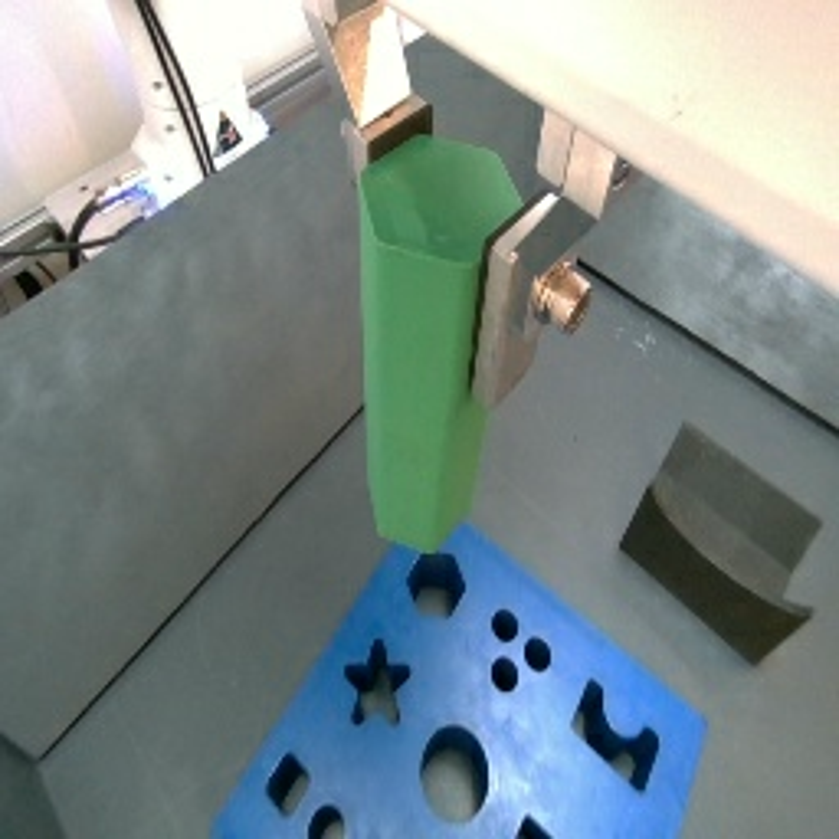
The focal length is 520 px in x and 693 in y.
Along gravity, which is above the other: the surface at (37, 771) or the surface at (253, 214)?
the surface at (253, 214)
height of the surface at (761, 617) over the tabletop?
45 mm
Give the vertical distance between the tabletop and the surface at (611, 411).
0 mm
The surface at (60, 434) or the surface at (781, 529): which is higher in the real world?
the surface at (60, 434)
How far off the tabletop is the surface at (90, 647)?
27 mm
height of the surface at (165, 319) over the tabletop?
121 mm
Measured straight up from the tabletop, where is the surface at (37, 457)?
109 mm
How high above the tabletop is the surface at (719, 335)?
18 mm
